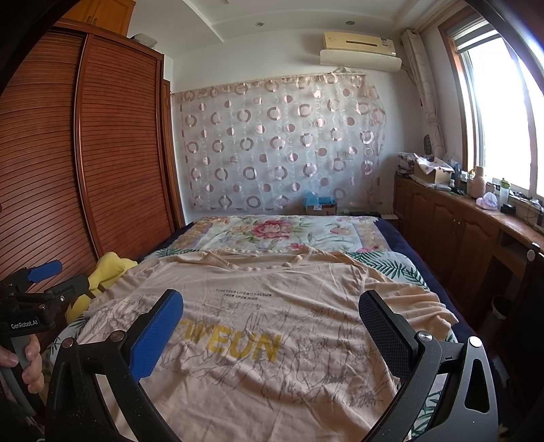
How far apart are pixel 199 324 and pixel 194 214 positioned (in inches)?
90.35

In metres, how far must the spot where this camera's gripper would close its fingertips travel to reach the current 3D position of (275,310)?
0.170

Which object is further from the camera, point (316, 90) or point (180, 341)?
point (316, 90)

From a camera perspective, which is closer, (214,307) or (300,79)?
(214,307)

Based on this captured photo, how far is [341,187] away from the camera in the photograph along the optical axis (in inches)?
80.50

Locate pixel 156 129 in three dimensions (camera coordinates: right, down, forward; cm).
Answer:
(-74.9, -69.3, 114.2)

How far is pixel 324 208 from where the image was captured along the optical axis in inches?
75.79

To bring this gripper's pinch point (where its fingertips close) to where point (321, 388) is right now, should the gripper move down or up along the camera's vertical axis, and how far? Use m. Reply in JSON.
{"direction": "down", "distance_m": 0.122}

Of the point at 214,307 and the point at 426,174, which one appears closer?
the point at 214,307

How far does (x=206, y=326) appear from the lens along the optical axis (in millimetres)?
257

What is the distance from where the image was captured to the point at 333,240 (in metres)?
1.129

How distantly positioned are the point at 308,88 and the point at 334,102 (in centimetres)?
30.3

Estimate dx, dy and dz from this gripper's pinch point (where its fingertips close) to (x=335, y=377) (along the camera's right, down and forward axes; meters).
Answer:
(0.069, 0.117, 0.050)

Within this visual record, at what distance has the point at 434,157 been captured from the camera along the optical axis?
1.434 metres

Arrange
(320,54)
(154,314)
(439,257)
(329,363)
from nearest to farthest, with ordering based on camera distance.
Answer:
1. (154,314)
2. (329,363)
3. (439,257)
4. (320,54)

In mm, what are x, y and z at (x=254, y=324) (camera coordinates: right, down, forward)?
(-20, 120, 262)

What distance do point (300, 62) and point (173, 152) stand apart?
5.610 ft

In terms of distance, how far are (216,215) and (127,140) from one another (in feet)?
4.885

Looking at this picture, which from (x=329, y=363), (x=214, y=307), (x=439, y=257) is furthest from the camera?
(x=439, y=257)

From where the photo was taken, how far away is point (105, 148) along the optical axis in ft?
2.481

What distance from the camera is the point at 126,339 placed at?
2.43 inches

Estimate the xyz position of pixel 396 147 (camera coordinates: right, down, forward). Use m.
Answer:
(1.329, -0.902, 1.795)

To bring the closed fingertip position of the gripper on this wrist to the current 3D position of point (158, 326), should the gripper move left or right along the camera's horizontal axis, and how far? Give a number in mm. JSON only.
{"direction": "left", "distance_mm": 52}

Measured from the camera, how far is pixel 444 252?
1143 millimetres

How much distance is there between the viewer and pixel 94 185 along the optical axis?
0.714 m

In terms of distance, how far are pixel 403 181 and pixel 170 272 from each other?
6.905 ft

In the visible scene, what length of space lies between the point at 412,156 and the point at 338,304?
195.8 cm
